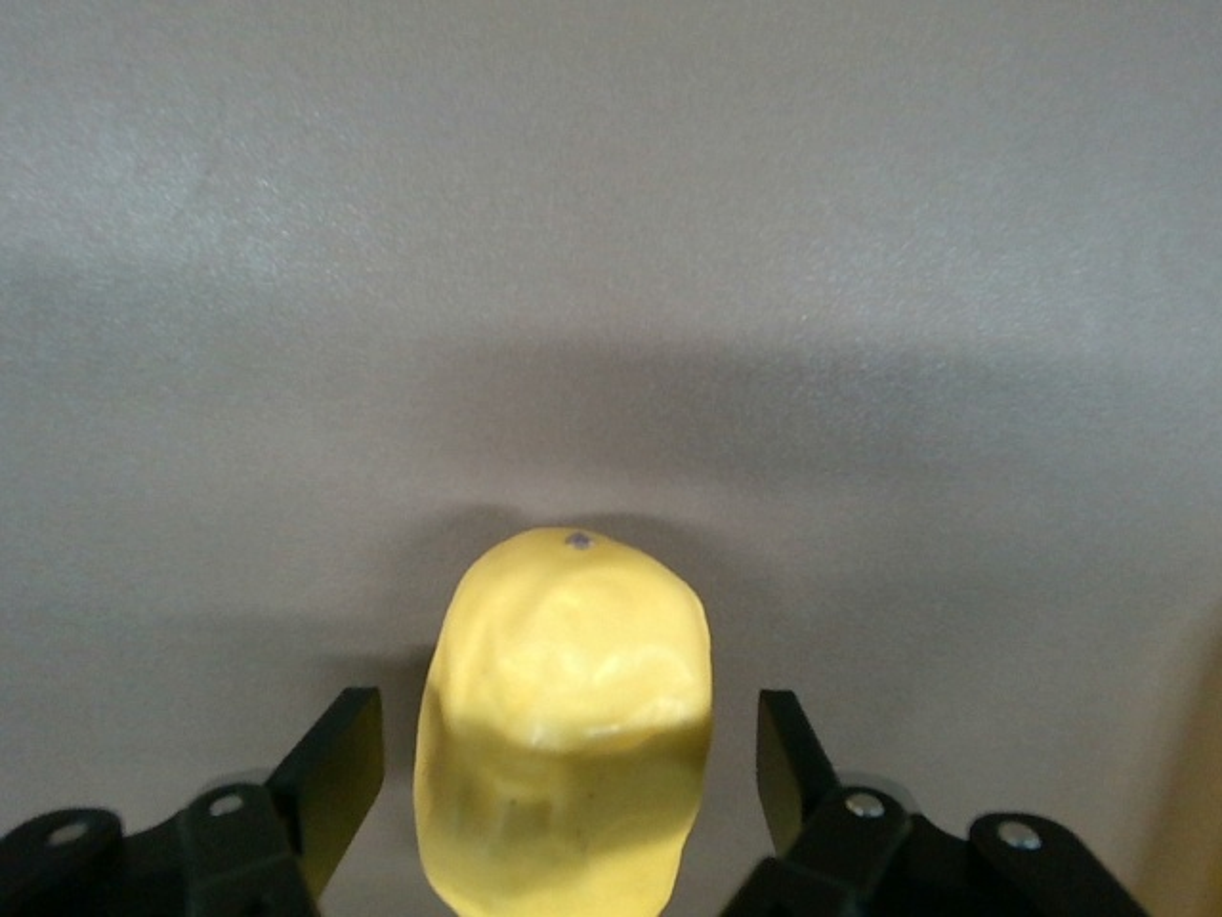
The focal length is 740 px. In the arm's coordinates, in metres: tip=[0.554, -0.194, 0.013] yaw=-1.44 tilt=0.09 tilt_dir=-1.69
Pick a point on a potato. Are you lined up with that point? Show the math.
Potato: pixel (566, 715)
Where the gripper would land: (570, 746)
Offset right in the image ≈ -0.001 m
Offset up in the image ≈ 0.024 m
Image right, in the arm's axes = (cos(yaw), sin(yaw)) = (cos(-1.44), sin(-1.44)) = (0.130, -0.991)
Image up, in the arm's axes = (-sin(yaw), cos(yaw)) = (0.991, 0.130)
Move = offset right × image right + offset up × image up = -0.001 × (0.130, -0.991) + 0.024 × (0.991, 0.130) = (0.024, 0.004) m
Goal = tip + move = (0.554, -0.194) + (0.024, 0.004) = (0.578, -0.190) m
Length of the move = √(0.024² + 0.004²) = 0.024 m
Lined up (within 0.02 m)? 0.024 ≥ 0.02, so no
